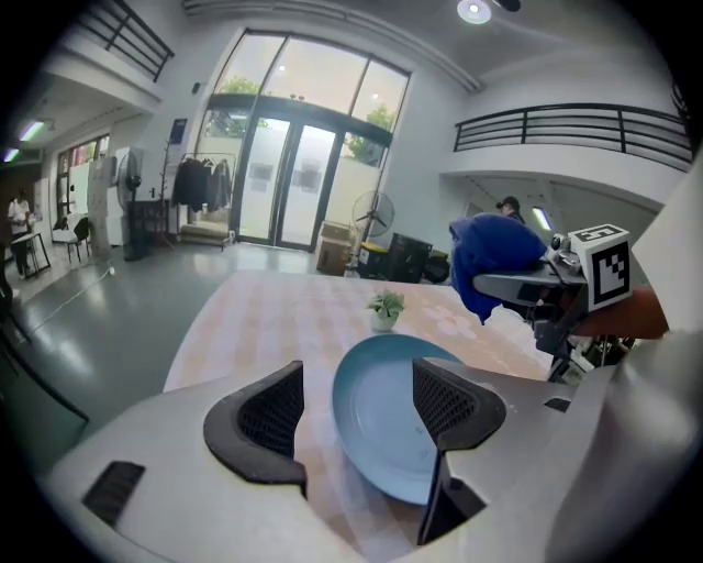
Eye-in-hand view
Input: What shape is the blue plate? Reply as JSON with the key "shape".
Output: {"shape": "round"}
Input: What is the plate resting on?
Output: It is on a table covered with a pale checked tablecloth.
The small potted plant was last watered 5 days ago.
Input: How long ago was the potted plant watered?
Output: 5 days ago
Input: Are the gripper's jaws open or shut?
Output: Open
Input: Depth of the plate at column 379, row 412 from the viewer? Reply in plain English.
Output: Its depth is about 0.18m.
